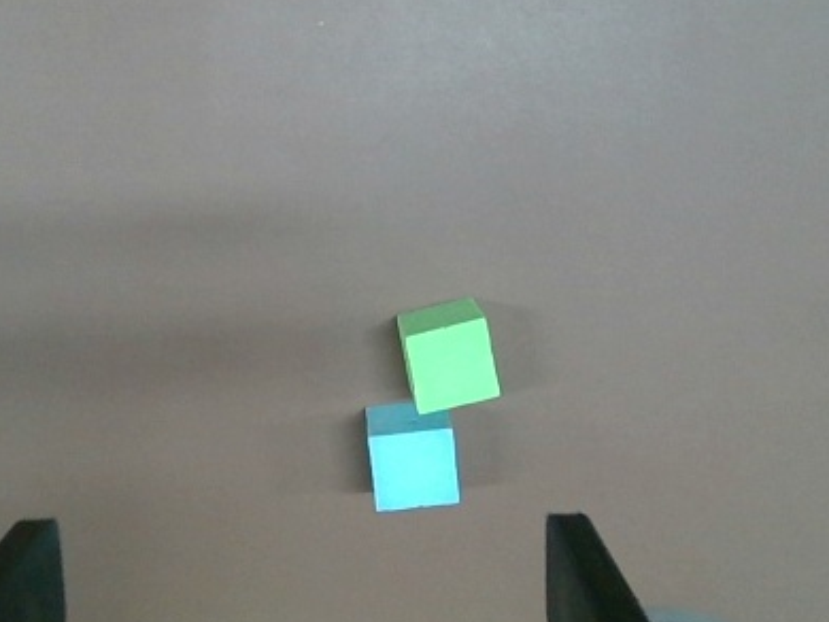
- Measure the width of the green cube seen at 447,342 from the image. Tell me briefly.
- Around 0.059m, I'd say.
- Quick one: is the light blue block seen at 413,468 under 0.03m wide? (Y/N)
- N
